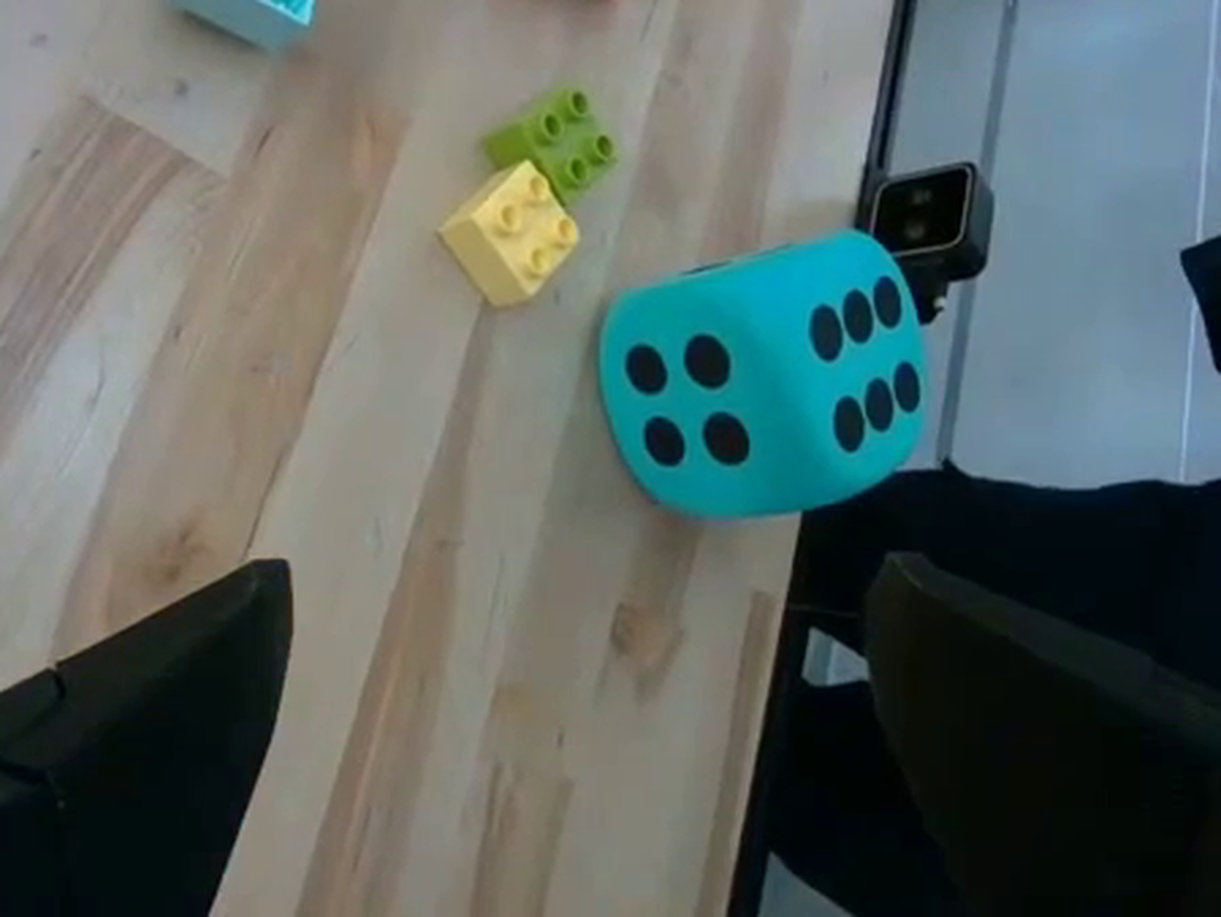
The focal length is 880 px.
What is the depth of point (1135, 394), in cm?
296.7
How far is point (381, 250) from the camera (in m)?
0.26
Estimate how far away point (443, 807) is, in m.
0.27
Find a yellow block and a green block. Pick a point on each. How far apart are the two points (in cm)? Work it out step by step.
Yellow block: pixel (508, 231), depth ≈ 26.4 cm
Green block: pixel (549, 137), depth ≈ 27.5 cm
Offset in the image plane ≈ 3.5 cm
Depth offset = 27.5 − 26.4 = 1.1 cm
Total distance = √(offset in the image plane² + depth offset²) = √(3.5² + 1.1²) = 3.7 cm
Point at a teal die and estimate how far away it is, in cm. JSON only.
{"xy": [761, 378], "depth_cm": 25.9}
